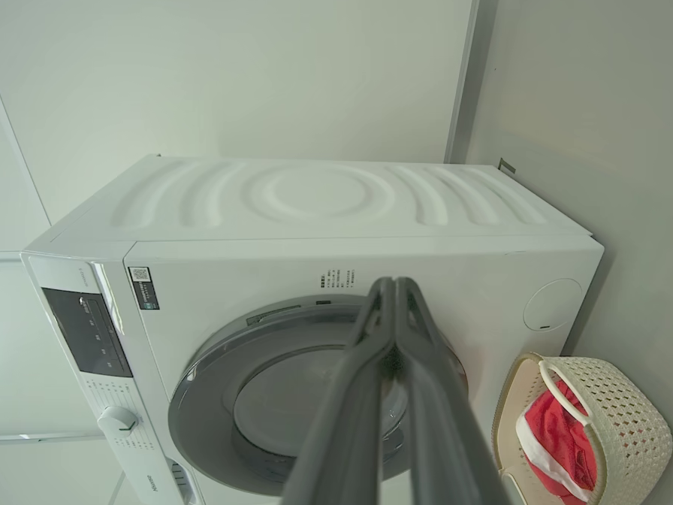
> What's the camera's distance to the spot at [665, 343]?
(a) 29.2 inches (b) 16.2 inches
(b)
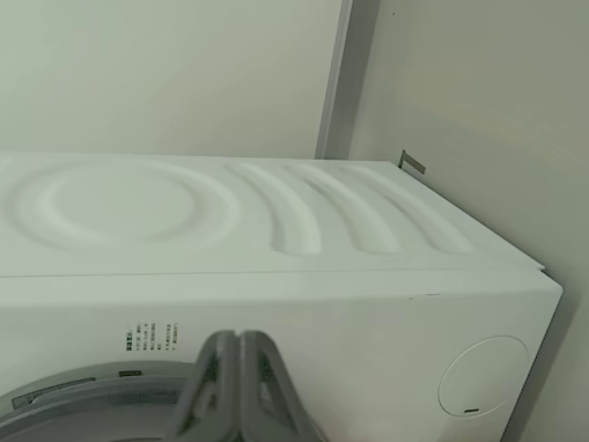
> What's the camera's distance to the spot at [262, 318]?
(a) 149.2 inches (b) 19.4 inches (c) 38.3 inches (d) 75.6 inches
(b)
